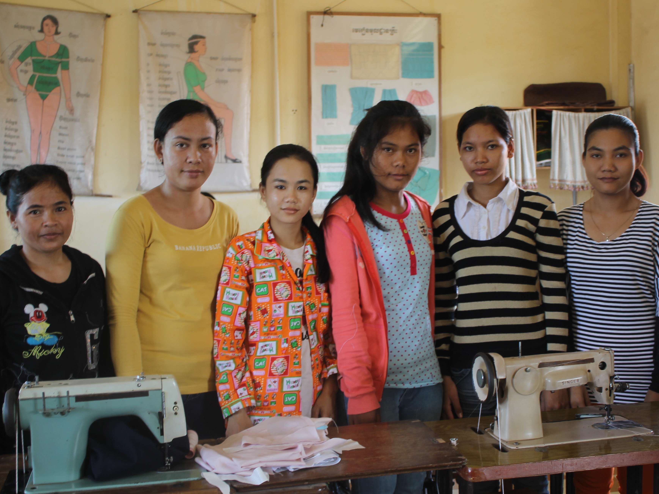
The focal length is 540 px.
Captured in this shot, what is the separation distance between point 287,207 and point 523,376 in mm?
840

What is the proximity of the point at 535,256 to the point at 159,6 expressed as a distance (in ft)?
10.9

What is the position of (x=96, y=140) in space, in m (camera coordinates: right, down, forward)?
(-1.66, -0.77, 3.82)

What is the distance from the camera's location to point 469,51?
4286 mm

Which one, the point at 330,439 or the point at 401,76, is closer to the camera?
the point at 330,439

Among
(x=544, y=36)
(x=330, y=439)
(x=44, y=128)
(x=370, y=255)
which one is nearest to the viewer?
(x=330, y=439)

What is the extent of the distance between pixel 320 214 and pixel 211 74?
1294mm

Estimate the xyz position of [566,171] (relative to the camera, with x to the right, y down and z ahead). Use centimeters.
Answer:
(182, -58, 417)

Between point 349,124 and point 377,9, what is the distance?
0.93m

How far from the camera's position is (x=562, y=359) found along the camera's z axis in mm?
1533

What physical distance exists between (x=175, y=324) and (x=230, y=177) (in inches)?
95.6

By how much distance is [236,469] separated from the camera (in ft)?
4.10

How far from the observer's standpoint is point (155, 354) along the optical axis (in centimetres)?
167

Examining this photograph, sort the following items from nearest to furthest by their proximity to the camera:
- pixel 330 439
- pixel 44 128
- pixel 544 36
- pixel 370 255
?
pixel 330 439
pixel 370 255
pixel 44 128
pixel 544 36

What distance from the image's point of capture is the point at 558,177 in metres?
4.16

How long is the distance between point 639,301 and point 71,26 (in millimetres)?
3825

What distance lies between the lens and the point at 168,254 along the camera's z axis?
1687 millimetres

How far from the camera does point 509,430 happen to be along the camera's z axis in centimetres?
146

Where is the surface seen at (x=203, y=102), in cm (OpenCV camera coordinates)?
(-90, -104, 385)

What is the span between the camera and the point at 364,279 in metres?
1.67

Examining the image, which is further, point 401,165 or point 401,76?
point 401,76

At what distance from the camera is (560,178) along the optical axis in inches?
164

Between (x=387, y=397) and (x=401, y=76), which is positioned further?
(x=401, y=76)
